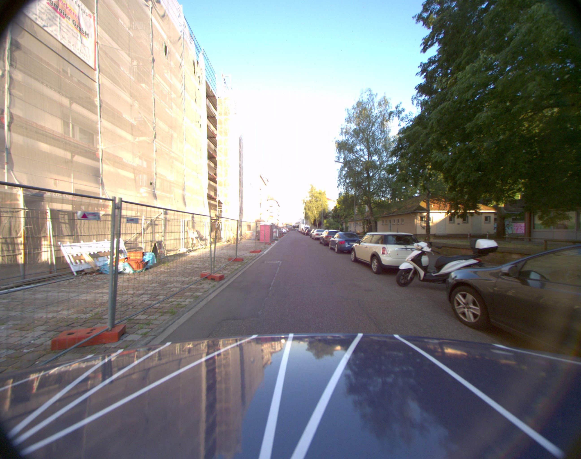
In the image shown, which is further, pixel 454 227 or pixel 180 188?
pixel 454 227

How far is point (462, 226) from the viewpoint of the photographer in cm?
2446

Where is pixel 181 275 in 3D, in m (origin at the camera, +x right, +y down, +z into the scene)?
(-3.91, 1.55, 7.23)

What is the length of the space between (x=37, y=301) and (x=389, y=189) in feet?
76.4

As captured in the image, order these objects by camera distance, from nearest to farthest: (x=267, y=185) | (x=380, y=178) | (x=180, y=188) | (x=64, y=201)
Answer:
(x=64, y=201), (x=180, y=188), (x=380, y=178), (x=267, y=185)

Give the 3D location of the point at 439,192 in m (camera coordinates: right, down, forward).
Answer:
(12.75, -3.38, 17.64)

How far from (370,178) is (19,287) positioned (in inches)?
897

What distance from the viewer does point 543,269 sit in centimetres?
224

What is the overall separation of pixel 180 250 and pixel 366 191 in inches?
733

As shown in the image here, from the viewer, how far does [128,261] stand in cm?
699

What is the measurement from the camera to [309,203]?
69.9m

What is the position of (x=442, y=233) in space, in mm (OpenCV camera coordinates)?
(18110, 218, 24462)

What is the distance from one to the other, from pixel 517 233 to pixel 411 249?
117ft

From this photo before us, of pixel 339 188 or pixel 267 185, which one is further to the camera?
pixel 267 185

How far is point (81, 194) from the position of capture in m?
8.81

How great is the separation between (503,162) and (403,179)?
130 inches

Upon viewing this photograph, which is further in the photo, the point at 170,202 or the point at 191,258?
the point at 170,202

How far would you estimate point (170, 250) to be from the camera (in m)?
11.7

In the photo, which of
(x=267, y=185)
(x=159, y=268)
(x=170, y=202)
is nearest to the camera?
(x=159, y=268)

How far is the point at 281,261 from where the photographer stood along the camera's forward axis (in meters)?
10.3

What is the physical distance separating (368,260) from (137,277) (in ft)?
26.2

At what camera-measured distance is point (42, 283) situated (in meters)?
5.47

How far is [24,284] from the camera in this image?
17.6 ft
